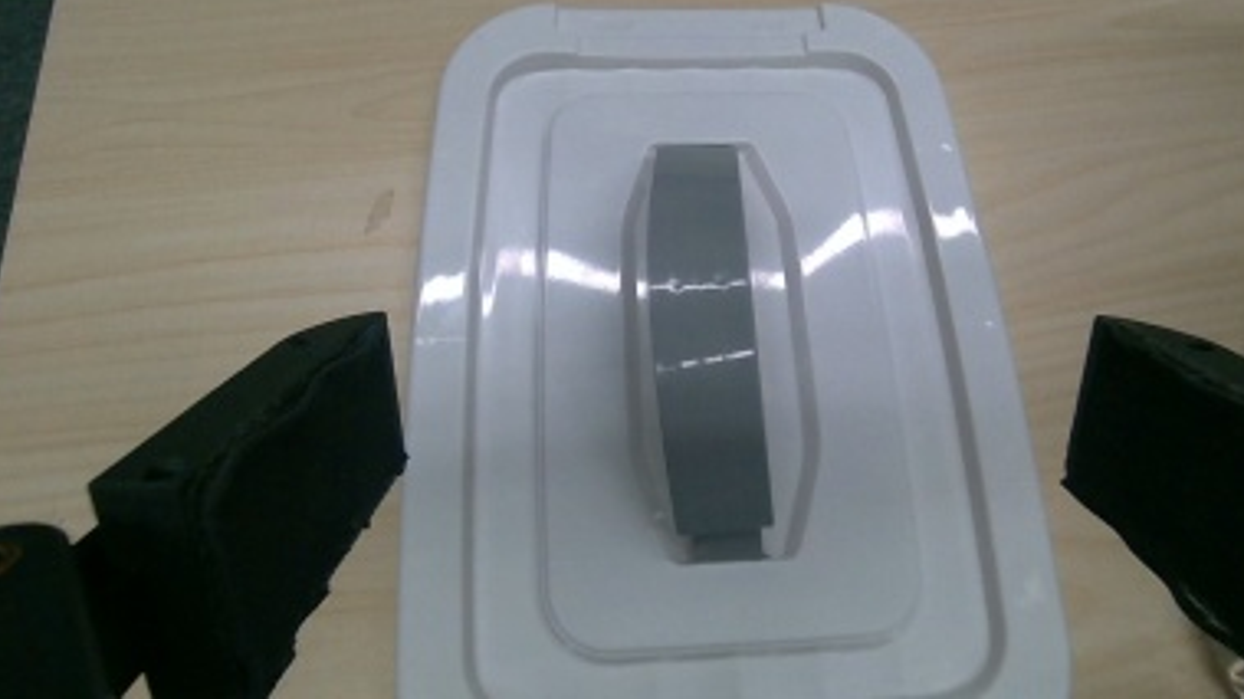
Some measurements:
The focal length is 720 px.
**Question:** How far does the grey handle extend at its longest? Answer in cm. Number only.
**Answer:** 11.4

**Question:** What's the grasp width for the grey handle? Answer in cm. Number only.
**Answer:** 2.5

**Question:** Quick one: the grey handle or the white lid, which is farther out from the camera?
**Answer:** white lid

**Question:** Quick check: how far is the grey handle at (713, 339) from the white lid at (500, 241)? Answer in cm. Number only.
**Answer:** 8.2

